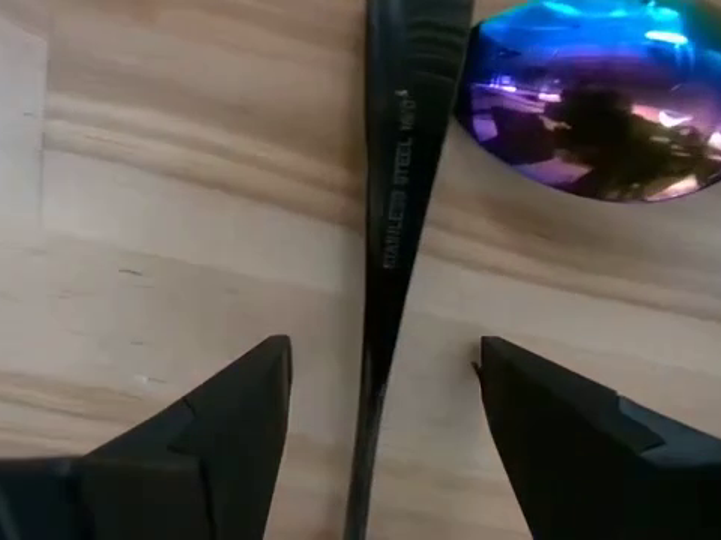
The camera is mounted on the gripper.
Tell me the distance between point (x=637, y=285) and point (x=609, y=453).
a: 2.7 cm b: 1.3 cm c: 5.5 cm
c

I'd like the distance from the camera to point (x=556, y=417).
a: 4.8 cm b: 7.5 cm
b

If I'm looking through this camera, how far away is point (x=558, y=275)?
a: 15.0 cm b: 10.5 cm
b

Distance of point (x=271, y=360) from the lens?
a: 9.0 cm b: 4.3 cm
a

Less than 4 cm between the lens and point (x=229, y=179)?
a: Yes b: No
b

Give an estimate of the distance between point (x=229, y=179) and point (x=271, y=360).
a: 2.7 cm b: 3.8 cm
b

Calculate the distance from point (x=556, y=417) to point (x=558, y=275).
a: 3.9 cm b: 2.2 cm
a

